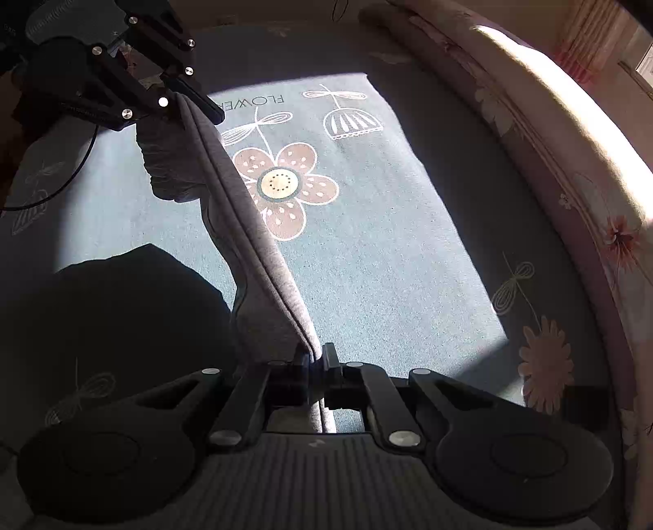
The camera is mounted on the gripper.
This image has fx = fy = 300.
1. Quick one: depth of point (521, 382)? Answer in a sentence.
It's 321 mm away.
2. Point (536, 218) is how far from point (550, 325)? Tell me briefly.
approx 201 mm
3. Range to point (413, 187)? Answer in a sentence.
It's 419 mm away.
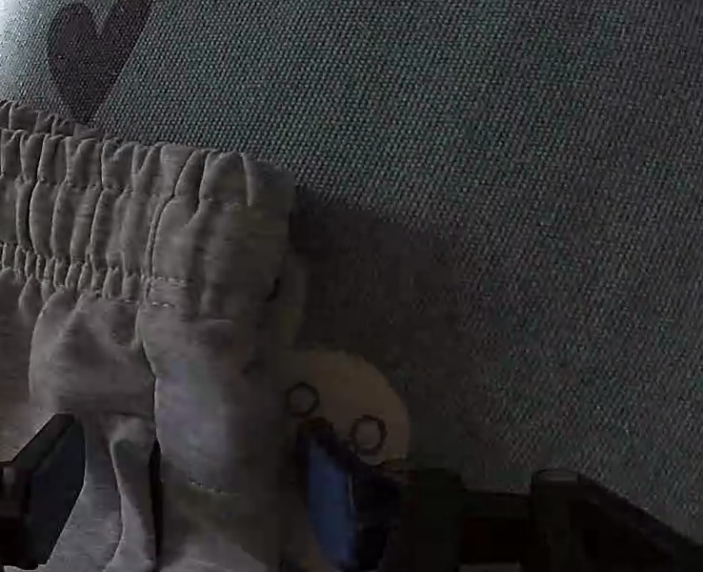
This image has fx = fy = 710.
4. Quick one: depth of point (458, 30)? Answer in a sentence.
It's 166 mm away.
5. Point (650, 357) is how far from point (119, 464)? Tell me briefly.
approx 115 mm
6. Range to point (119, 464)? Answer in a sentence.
It's 132 mm away.
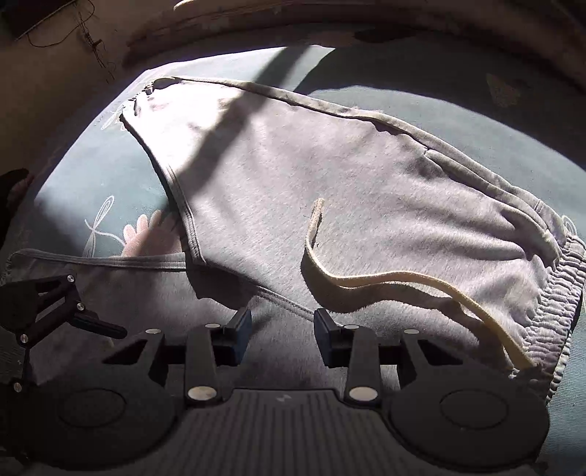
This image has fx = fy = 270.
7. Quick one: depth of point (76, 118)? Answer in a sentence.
It's 762 mm away.
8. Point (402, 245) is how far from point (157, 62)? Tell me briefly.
approx 1070 mm
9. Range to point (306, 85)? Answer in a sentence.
It's 377 mm away.
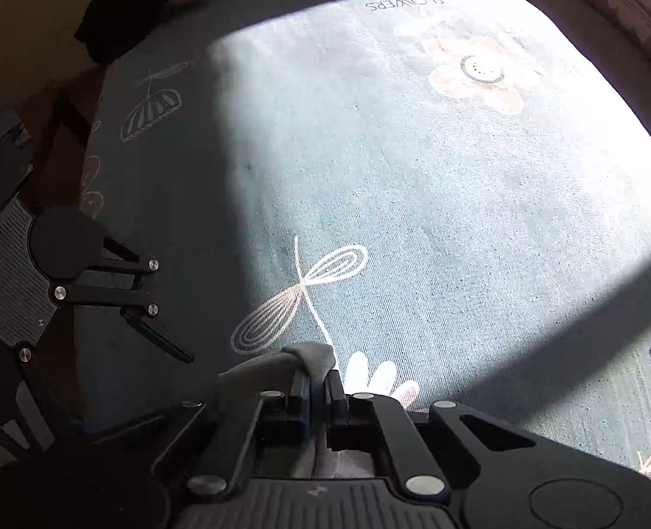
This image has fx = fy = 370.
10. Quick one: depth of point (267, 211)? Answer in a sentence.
It's 355 mm away.
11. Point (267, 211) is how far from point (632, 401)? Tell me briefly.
approx 398 mm
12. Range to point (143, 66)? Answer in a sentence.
It's 513 mm away.
